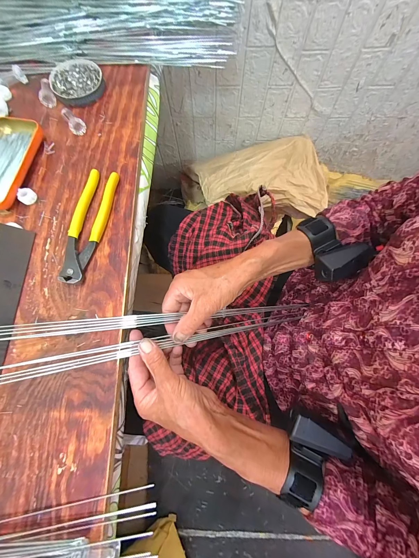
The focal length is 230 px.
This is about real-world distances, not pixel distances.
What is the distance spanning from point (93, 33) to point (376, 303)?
2.012 feet

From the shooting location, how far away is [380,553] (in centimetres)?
20.7

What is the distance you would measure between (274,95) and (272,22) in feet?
0.597

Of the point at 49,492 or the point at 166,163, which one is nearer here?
the point at 49,492

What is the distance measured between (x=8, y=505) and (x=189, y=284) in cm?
30.2

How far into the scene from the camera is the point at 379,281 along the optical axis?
0.732ft

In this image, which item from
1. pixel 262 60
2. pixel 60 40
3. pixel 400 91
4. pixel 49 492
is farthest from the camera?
pixel 400 91

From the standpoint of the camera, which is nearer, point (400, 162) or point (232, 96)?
point (232, 96)

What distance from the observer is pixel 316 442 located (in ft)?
0.820

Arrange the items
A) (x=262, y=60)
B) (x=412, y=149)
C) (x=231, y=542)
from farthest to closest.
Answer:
(x=412, y=149) → (x=231, y=542) → (x=262, y=60)

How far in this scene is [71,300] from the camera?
0.295 metres

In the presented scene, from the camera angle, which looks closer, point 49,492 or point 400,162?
point 49,492

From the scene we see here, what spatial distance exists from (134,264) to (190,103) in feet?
2.266

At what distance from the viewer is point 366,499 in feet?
0.759

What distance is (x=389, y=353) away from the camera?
0.196m

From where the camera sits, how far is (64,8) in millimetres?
404

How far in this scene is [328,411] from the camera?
1.008 feet

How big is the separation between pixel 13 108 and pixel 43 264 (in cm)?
27.8

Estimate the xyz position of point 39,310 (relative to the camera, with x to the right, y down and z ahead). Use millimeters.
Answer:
(-215, 40, 293)

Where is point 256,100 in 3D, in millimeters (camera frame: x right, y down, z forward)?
(151, -577, 746)

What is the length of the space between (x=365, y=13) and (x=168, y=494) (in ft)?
5.145

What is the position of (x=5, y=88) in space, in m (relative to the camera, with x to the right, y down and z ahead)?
(-0.329, -0.307, 0.371)

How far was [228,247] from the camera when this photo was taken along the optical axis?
430mm
